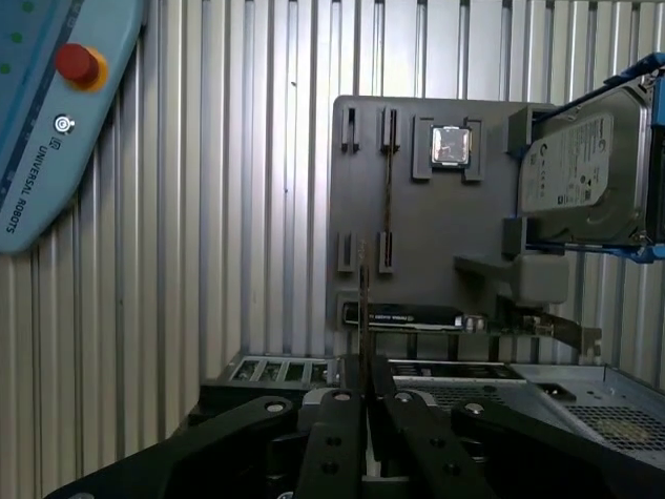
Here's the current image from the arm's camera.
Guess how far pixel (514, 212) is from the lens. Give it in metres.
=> Approximately 0.375 m.
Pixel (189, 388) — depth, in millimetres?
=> Approximately 389 mm.
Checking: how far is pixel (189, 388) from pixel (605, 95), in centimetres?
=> Approximately 40.5 cm.
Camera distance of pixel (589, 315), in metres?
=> Approximately 0.390 m.
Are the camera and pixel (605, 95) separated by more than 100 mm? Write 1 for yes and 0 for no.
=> 1
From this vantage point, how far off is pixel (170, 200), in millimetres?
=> Approximately 380 mm.
